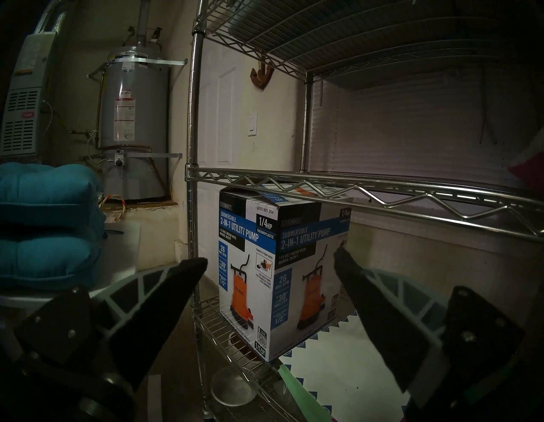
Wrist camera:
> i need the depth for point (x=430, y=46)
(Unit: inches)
15.9 in
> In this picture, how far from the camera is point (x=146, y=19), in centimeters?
162.0 cm
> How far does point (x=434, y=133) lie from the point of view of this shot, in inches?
22.3 in
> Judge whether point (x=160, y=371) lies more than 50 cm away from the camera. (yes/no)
yes
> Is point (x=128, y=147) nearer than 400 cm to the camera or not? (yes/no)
yes
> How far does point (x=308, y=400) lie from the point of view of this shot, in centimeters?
27.6 cm
